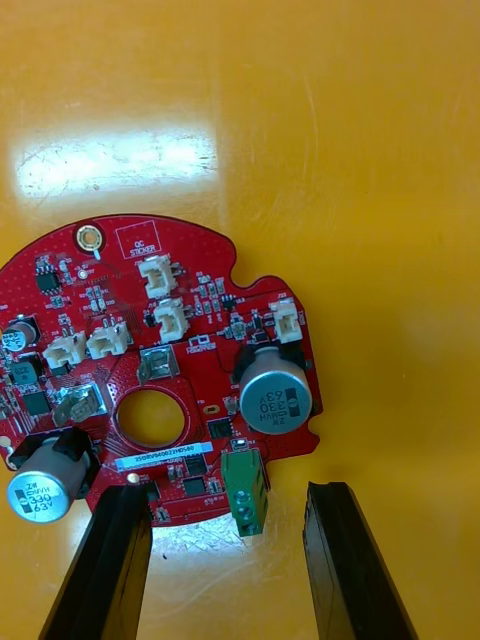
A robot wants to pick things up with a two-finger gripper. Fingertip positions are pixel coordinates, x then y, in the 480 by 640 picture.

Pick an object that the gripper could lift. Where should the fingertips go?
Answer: [[190, 497], [306, 470]]

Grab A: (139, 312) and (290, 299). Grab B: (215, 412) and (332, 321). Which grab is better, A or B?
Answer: B

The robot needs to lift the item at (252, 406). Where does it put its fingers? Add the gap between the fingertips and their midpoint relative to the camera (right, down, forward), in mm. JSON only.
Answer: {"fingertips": [[187, 372], [348, 365]], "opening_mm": 40, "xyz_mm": [9, 15, 97]}

